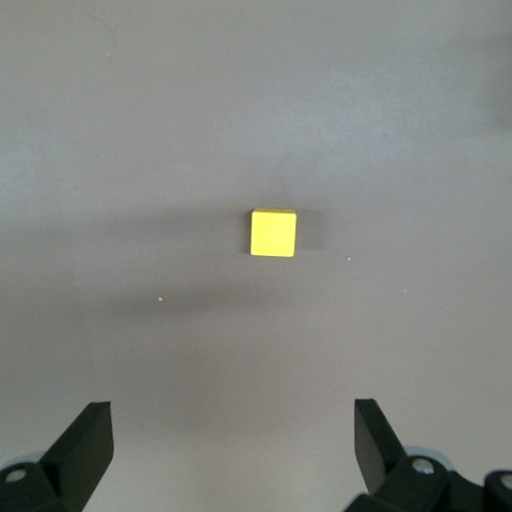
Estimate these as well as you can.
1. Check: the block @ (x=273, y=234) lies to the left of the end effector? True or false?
false
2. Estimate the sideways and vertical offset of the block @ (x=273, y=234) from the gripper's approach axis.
right: 2.8 cm and up: 5.1 cm
